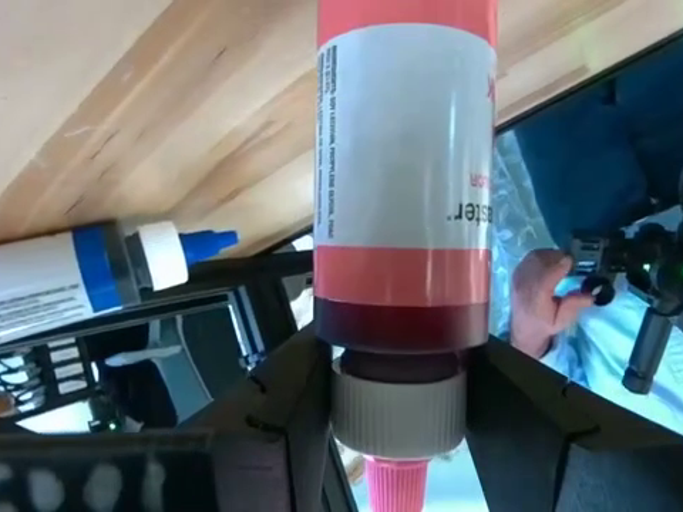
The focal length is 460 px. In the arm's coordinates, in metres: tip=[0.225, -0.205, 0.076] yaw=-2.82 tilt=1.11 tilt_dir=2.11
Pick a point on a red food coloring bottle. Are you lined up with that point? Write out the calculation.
Red food coloring bottle: pixel (404, 171)
Where the gripper would land if lowered straight down: (276, 64)
Error right in the image ≈ 0.010 m
Error up in the image ≈ 0.034 m, ignoring height (the point only appears below the landing spot because of the viewpoint)
Image right, in the arm's axes = (cos(yaw), sin(yaw)) = (cos(-2.82), sin(-2.82)) = (-0.949, -0.316)
Image up, in the arm's axes = (-sin(yaw), cos(yaw)) = (0.316, -0.949)
Move = error right × image right + error up × image up = 0.010 × (-0.949, -0.316) + 0.034 × (0.316, -0.949) = (0.001, -0.035) m
Target = tip + move = (0.225, -0.205) + (0.001, -0.035) = (0.226, -0.240) m
Length of the move = √(0.001² + (-0.035)²) = 0.035 m
Lined up (within 0.02 m)? 0.035 ≥ 0.02, so no
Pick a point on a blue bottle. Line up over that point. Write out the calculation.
Blue bottle: pixel (32, 286)
Where the gripper would land if lowered straight down: (276, 64)
Error right in the image ≈ -0.106 m
Error up in the image ≈ -0.046 m
Image right, in the arm's axes = (cos(yaw), sin(yaw)) = (cos(-2.82), sin(-2.82)) = (-0.949, -0.316)
Image up, in the arm's axes = (-sin(yaw), cos(yaw)) = (0.316, -0.949)
Move = error right × image right + error up × image up = -0.106 × (-0.949, -0.316) + (-0.046) × (0.316, -0.949) = (0.086, 0.077) m
Target = tip + move = (0.225, -0.205) + (0.086, 0.077) = (0.311, -0.128) m
Length of the move = √(0.086² + 0.077²) = 0.115 m
Lined up already (within 0.02 m)? 0.115 ≥ 0.02, so no
